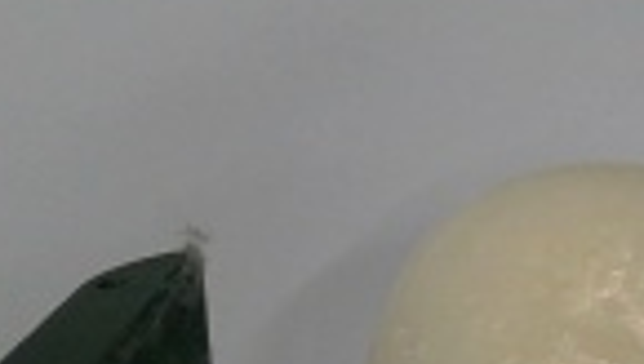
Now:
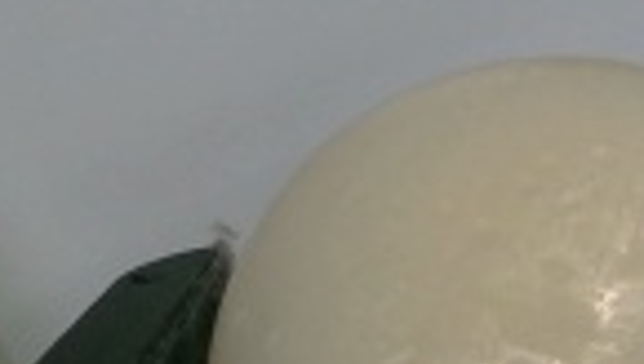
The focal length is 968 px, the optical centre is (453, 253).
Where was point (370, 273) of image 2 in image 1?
moved
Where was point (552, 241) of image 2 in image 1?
moved
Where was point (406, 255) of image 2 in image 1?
moved
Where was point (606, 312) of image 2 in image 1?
moved
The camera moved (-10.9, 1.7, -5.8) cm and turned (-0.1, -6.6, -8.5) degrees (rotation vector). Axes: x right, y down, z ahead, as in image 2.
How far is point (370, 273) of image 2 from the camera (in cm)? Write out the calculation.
In image 1: it moved, so can't triangulate
Depth ≈ 7.9 cm
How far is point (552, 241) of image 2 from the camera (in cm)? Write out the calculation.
In image 1: it moved, so can't triangulate
Depth ≈ 7.7 cm
